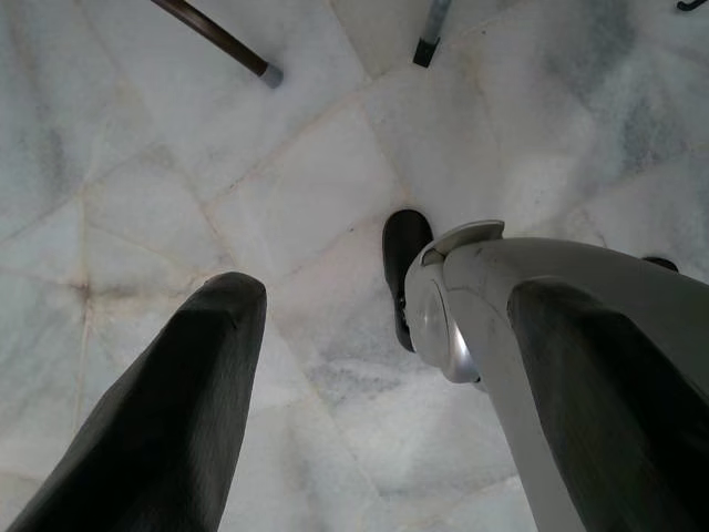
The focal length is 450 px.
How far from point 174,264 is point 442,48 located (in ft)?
1.55

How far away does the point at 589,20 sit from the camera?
57.1 centimetres

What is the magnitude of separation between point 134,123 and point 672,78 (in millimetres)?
721

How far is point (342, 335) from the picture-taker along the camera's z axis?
25.03 inches

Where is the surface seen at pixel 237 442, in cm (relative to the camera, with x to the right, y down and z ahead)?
(-2.2, 3.3, 8.1)

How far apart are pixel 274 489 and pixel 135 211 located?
0.46 m

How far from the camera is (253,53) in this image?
546 mm

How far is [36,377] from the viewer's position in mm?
669

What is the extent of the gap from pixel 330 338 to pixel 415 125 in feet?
1.04

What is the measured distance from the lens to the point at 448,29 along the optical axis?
57.7 cm

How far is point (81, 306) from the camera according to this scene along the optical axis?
65.0 cm

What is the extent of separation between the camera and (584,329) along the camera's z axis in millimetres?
74

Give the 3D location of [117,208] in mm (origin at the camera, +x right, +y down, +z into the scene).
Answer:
(-340, -77, 629)

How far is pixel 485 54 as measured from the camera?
580 millimetres

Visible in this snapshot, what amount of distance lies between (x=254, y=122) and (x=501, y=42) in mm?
343

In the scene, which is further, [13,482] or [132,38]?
[13,482]

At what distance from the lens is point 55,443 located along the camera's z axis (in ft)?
2.24

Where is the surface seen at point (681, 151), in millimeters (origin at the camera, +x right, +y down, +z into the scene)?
(430, -148, 584)

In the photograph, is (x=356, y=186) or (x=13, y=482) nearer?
(x=356, y=186)

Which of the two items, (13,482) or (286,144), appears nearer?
(286,144)

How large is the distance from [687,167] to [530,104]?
226 mm
